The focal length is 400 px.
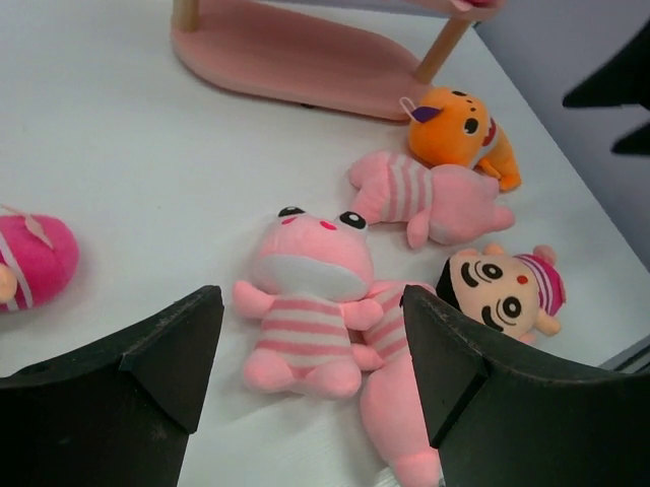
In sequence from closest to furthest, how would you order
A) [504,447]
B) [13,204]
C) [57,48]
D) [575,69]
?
[504,447]
[13,204]
[57,48]
[575,69]

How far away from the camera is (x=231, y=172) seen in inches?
18.14

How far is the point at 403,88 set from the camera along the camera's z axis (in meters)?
0.61

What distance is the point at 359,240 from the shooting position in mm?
378

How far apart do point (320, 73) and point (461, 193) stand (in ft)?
0.86

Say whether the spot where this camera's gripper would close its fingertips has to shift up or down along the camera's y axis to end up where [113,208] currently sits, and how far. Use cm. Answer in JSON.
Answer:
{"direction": "up", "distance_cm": 5.7}

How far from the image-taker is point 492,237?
0.56 m

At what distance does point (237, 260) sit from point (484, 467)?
360 mm

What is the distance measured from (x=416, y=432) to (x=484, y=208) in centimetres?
27.4

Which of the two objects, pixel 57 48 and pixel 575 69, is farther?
pixel 575 69

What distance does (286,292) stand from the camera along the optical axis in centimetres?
35.7

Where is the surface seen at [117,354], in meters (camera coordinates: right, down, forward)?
(-0.044, 0.022, 0.083)

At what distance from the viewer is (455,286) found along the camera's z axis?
0.42 m

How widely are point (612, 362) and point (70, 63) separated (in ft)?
2.56

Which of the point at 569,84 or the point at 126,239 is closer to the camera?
the point at 126,239

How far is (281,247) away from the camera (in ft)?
1.18

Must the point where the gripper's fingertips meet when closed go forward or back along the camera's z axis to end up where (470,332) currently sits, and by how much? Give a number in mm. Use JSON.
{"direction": "back", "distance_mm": 55}

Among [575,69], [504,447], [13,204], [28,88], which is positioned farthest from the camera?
[575,69]

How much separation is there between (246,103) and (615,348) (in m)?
0.60

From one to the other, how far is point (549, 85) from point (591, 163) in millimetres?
177

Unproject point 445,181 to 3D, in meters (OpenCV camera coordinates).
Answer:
(0.139, -0.081, 0.471)

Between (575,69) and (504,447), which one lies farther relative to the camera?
(575,69)

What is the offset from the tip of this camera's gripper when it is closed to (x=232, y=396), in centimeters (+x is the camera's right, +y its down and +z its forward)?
(-8.0, 11.5, 20.3)

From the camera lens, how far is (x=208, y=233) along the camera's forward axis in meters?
0.42

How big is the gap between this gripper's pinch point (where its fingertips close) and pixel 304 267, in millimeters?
202

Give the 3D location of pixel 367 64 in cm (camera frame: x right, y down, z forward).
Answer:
(6.0, -28.2, 60.2)

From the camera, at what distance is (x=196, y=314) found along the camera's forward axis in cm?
12.1
